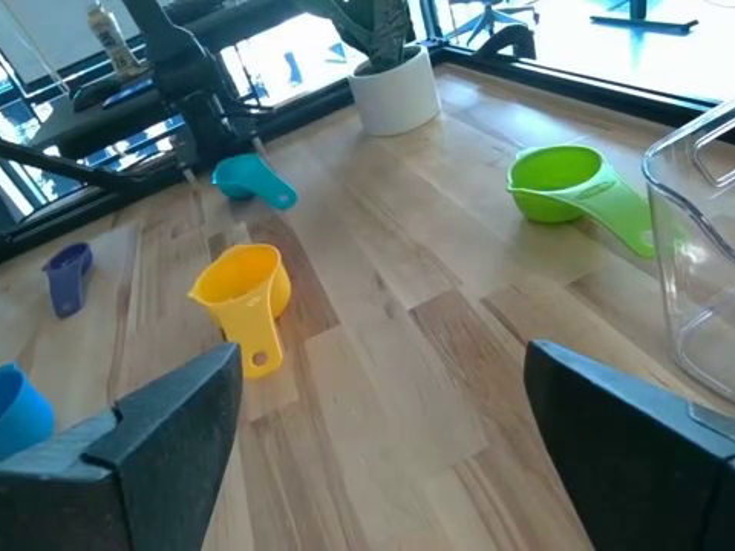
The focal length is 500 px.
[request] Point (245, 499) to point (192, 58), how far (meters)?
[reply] The distance is about 0.567 m.
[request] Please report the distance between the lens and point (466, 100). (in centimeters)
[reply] Maybe 61.1 cm.
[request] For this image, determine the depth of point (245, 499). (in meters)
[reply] It's 0.266 m away.
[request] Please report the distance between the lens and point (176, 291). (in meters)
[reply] About 0.464 m from the camera.
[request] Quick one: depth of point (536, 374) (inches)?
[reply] That's 4.1 in.
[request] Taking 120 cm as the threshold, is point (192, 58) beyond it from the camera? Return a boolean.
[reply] false
